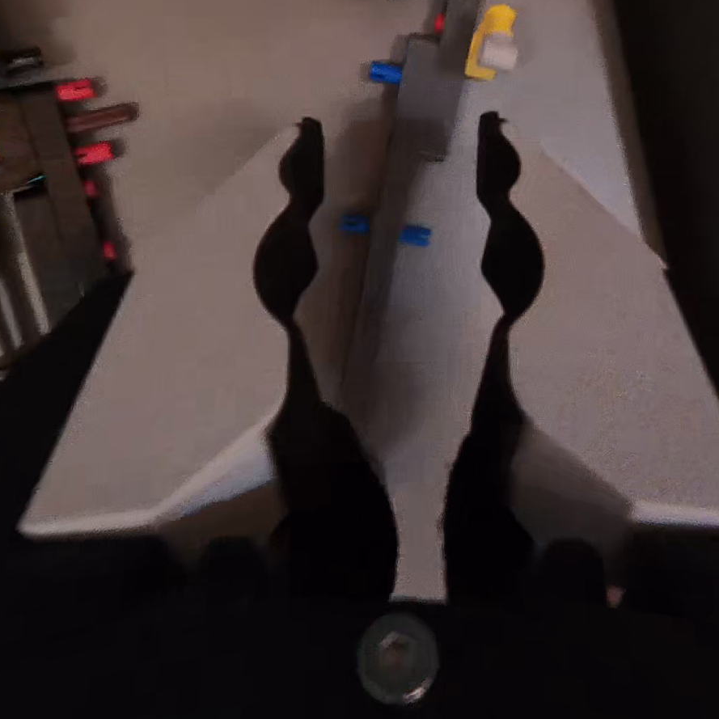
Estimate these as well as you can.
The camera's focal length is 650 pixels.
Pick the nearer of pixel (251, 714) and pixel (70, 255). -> Pixel (251, 714).
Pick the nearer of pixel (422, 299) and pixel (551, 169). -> Pixel (551, 169).
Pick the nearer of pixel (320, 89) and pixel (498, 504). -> Pixel (320, 89).
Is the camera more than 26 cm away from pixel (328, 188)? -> No.
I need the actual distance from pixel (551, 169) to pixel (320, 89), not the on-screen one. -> 7.6 cm.
